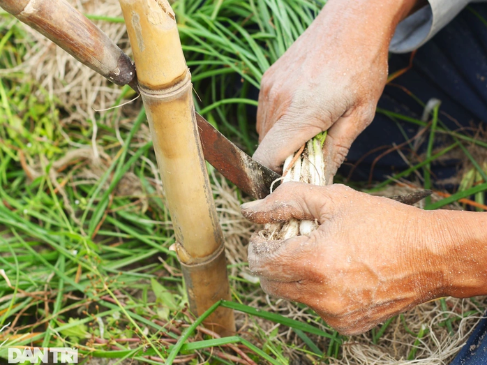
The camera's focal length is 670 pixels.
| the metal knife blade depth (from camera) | 410 millimetres |
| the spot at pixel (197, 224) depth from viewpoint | 406 millimetres |
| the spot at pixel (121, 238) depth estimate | 590 millimetres |
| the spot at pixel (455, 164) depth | 606 millimetres |
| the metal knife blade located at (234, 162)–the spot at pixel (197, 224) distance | 44 millimetres |
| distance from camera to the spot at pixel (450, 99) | 574 millimetres |
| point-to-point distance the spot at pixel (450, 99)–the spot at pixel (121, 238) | 311 millimetres |
